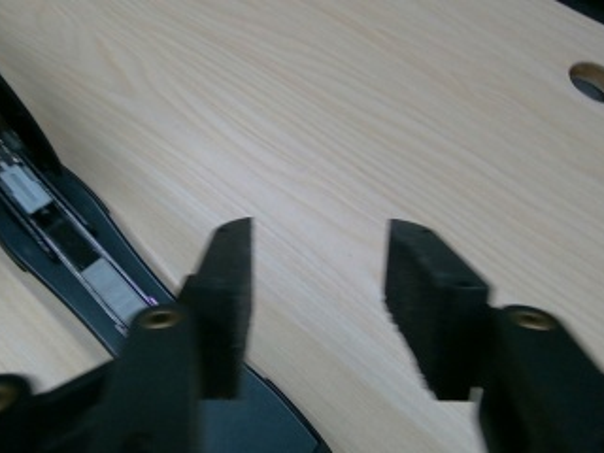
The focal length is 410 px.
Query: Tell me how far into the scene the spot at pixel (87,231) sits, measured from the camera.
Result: ~18.6 cm
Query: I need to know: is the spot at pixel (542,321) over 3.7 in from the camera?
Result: No
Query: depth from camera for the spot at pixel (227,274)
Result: ~7.9 cm
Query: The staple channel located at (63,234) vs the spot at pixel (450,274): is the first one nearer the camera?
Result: No
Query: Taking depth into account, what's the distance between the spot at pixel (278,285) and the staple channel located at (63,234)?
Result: ~11.1 cm
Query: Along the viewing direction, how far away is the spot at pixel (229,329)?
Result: ~7.6 cm
